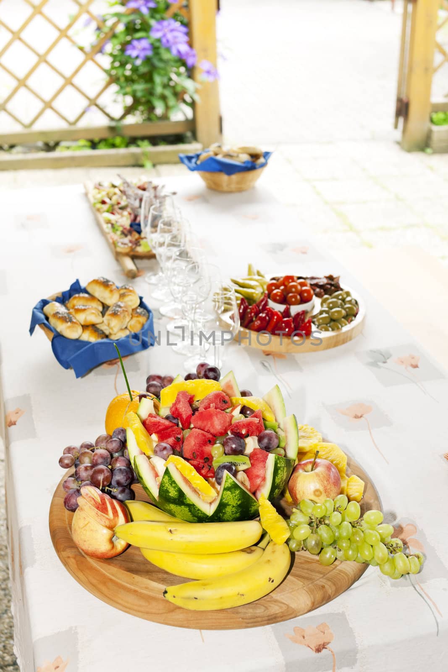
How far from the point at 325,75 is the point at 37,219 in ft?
17.9

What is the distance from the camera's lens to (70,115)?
6.06m

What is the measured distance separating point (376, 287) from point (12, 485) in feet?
5.17

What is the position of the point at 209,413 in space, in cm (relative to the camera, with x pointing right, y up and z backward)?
(-2, -12, -107)

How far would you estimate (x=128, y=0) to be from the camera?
466 cm

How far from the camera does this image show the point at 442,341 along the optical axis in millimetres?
2107

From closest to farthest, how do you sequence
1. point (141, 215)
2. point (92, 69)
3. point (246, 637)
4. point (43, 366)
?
point (246, 637)
point (43, 366)
point (141, 215)
point (92, 69)

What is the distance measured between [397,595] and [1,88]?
6.69 metres

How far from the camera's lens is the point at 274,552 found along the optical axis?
988mm

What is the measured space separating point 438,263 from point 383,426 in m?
1.50

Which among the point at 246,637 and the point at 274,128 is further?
the point at 274,128

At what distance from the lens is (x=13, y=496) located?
128 centimetres

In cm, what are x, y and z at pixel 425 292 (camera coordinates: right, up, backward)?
(70, 15, -242)

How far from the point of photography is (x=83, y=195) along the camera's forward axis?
267 cm

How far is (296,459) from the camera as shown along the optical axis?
3.70 feet

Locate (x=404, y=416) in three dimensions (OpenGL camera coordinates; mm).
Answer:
(361, -161, -1400)

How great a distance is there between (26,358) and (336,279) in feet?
2.68

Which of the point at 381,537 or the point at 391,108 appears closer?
the point at 381,537

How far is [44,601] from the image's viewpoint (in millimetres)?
997

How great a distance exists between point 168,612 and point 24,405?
657 millimetres

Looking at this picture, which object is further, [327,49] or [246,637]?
[327,49]

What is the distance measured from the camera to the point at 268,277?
1897 millimetres

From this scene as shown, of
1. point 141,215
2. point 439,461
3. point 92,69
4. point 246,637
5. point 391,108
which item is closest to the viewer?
point 246,637
